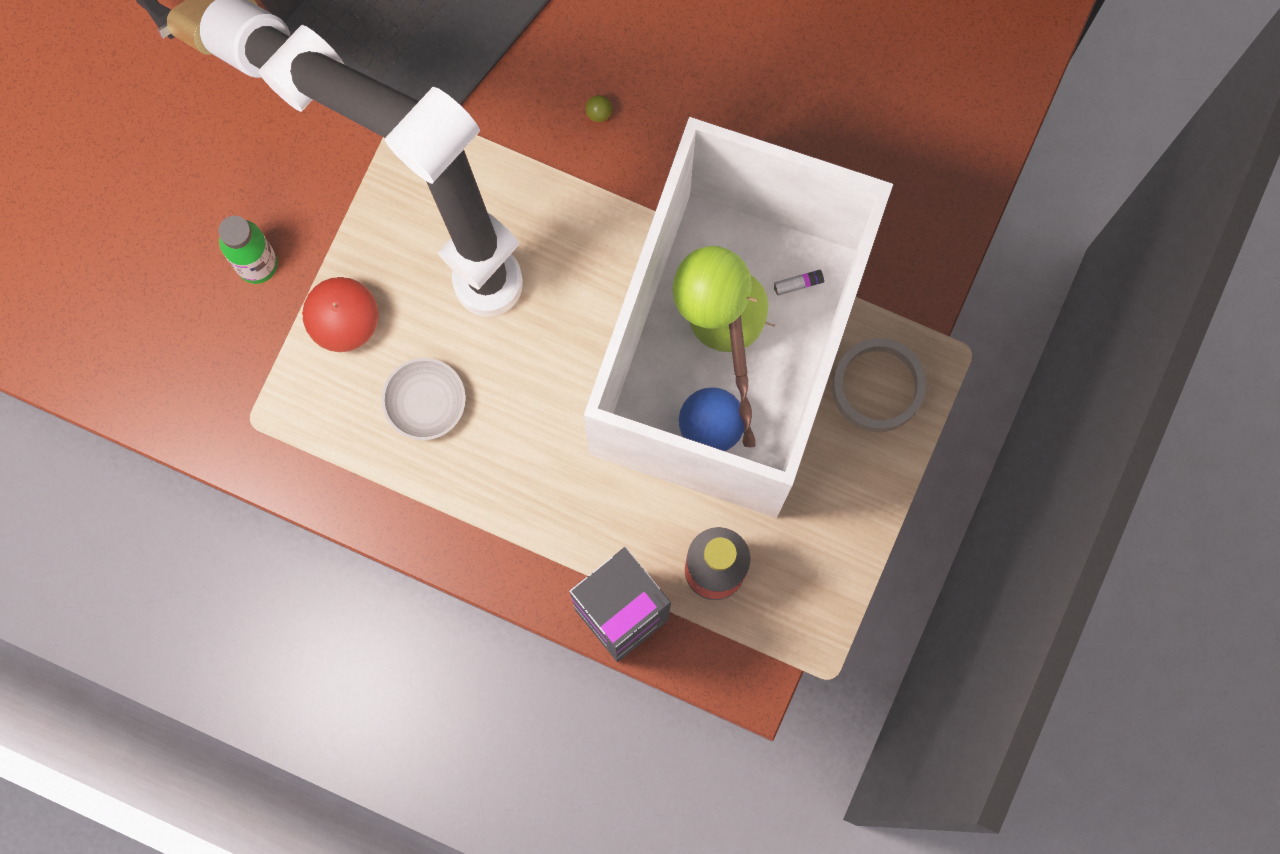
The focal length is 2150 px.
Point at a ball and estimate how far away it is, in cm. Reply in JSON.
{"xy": [711, 418], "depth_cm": 211.1}
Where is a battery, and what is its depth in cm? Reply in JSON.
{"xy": [798, 282], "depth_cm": 218.9}
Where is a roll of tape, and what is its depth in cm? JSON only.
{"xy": [895, 351], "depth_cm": 217.6}
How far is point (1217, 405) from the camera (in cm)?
308.8
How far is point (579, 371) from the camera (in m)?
2.19
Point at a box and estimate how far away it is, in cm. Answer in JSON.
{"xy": [621, 604], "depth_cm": 195.1}
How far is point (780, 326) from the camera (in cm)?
219.5
